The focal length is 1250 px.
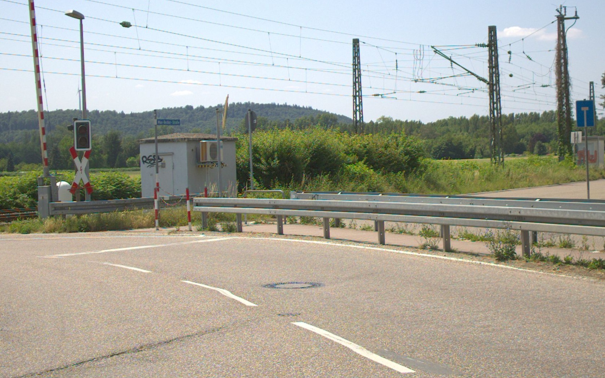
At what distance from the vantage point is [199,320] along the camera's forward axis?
1221cm

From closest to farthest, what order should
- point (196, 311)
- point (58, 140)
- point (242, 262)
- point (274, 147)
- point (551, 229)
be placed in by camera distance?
point (196, 311) → point (551, 229) → point (242, 262) → point (58, 140) → point (274, 147)

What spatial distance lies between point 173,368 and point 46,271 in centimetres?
970

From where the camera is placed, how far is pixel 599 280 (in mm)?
15070

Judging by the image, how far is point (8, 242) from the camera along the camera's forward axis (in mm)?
27059

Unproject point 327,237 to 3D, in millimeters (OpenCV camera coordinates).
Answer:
(445, 870, 22740)

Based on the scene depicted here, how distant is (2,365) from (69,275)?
26.9 feet

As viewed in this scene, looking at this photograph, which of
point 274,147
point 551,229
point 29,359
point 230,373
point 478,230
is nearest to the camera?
point 230,373

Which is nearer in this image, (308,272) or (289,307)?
(289,307)

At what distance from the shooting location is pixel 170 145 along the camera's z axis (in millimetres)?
36966

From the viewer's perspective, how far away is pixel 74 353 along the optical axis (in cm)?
1012

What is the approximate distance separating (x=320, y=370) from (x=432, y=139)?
140ft

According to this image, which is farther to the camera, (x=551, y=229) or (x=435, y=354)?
(x=551, y=229)

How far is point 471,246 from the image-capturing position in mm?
19890

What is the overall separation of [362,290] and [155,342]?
448 cm

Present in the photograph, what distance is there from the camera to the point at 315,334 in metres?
11.1

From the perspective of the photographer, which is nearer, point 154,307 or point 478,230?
point 154,307

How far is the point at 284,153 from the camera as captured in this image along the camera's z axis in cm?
4001

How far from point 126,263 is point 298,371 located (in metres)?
10.5

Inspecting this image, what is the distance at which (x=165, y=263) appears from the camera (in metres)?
19.1

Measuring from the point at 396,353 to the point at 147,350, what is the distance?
2.09 meters

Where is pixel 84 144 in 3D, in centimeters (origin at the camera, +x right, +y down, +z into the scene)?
(-558, -114, 3191)

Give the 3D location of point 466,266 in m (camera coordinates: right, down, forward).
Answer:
(2.25, 1.06, 17.18)
